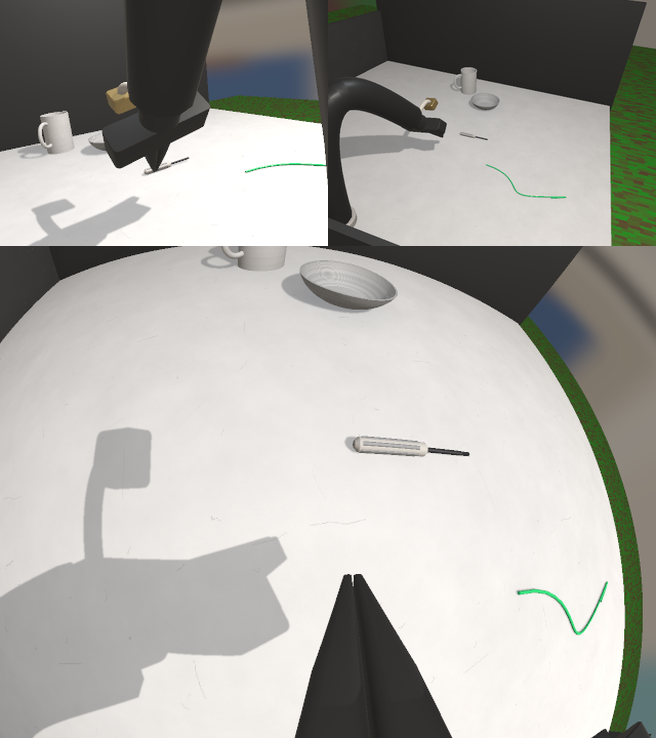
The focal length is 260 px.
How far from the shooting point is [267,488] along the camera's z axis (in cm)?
16.8

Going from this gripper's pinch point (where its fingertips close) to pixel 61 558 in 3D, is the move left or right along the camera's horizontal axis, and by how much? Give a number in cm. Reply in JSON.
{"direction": "left", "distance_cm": 20.5}

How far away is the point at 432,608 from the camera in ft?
0.529

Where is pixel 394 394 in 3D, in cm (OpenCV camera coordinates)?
(6.2, -9.2, 22.7)

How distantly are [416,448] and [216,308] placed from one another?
0.272 m

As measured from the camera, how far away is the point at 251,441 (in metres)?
0.178

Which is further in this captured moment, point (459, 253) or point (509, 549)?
point (459, 253)

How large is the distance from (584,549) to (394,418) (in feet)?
1.083

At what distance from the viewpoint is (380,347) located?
25.3 cm

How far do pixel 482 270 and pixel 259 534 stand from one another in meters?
0.718

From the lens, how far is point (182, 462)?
16.1 cm

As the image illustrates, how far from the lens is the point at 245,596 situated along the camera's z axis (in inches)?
5.54

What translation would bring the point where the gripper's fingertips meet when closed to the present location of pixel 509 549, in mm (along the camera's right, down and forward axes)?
(157, 13, 88)

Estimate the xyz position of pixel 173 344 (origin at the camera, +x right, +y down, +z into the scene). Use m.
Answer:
(-0.155, -0.149, 0.199)

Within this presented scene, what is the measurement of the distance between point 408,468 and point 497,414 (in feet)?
0.572

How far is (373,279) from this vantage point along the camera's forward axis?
283mm

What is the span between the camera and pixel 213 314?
0.225m

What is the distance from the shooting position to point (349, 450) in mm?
192

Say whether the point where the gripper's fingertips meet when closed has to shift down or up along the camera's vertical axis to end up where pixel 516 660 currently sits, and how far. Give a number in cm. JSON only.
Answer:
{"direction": "down", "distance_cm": 11.3}

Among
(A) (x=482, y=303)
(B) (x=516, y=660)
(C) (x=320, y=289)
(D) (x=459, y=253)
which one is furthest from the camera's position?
(A) (x=482, y=303)

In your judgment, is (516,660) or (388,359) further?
(388,359)

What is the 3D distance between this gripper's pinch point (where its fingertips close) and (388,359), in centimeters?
23.5

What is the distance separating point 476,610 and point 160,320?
427 mm

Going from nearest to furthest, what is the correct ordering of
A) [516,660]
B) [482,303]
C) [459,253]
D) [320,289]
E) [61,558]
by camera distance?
[61,558] → [516,660] → [320,289] → [459,253] → [482,303]

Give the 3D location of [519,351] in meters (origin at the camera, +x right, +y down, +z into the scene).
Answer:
(0.405, -0.295, 0.386)

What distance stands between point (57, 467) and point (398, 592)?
0.949 ft

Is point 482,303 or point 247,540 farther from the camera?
point 482,303
